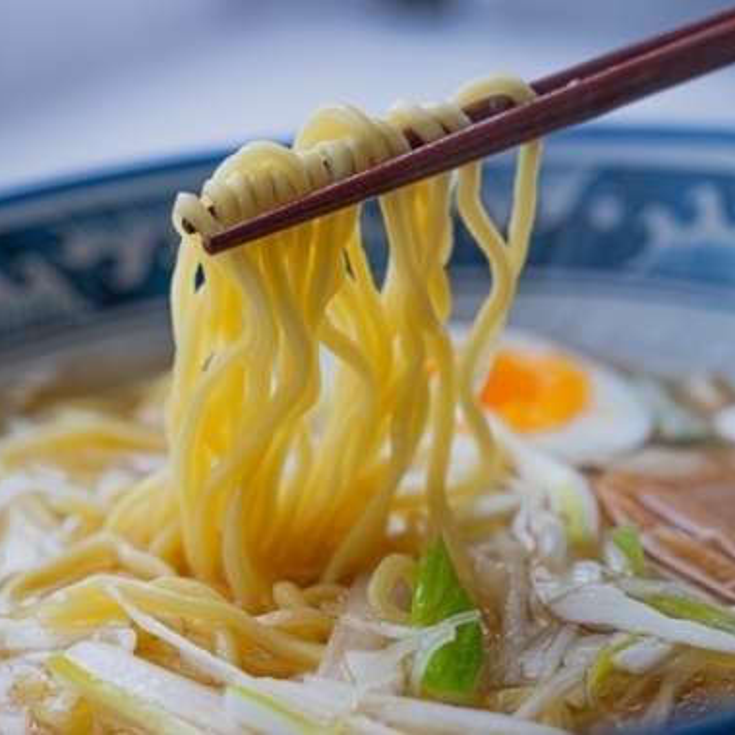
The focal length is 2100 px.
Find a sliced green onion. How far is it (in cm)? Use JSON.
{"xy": [436, 610], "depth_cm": 39.9}
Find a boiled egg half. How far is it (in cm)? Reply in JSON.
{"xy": [563, 399], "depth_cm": 49.8}
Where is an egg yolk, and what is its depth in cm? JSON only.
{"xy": [534, 389], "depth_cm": 50.2}
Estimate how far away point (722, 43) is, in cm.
38.2
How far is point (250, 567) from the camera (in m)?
0.419
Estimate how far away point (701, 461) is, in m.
0.473
